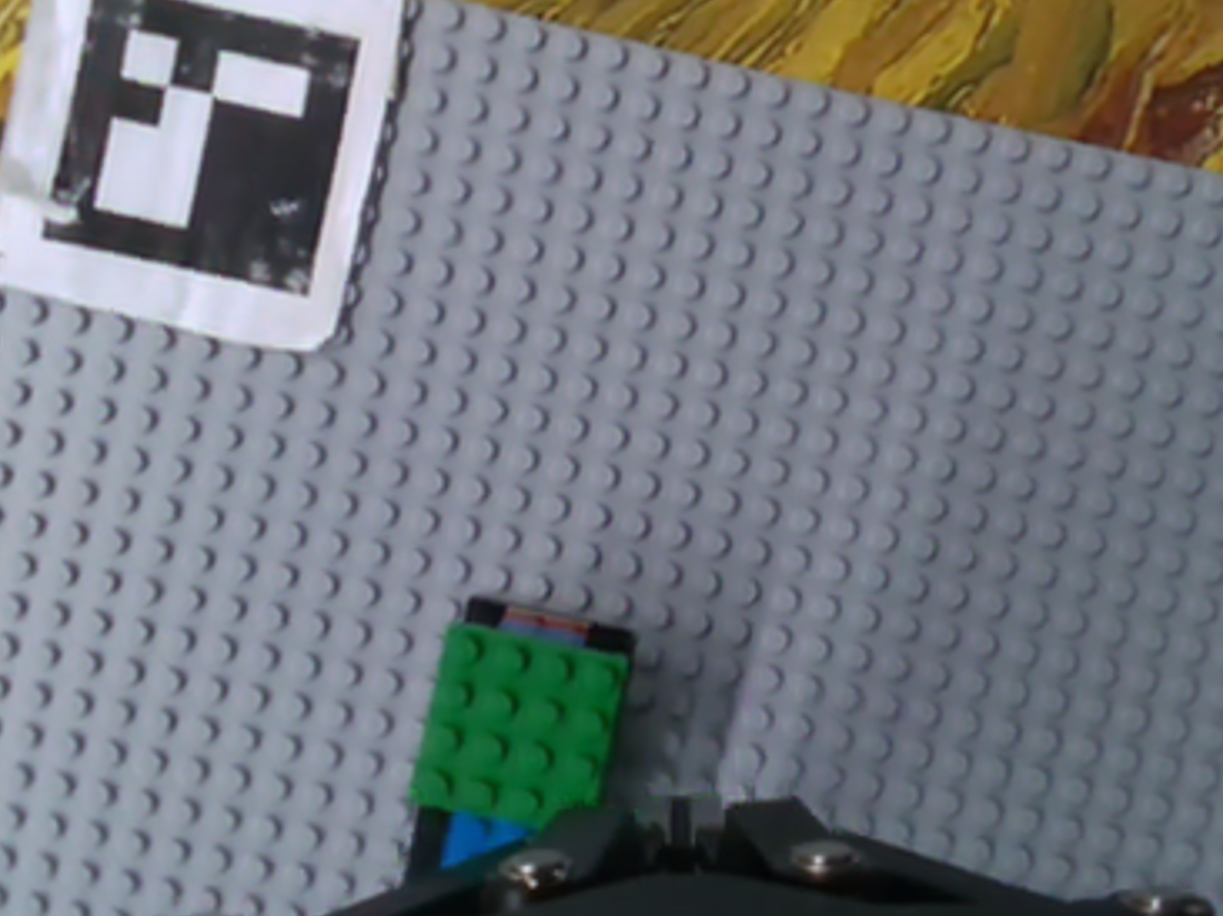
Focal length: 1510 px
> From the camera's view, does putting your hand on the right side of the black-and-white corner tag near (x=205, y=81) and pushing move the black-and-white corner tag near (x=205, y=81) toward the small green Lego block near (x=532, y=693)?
no
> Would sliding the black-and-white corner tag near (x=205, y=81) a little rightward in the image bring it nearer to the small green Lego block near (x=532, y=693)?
yes
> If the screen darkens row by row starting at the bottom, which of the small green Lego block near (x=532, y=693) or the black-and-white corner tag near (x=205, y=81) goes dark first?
the small green Lego block
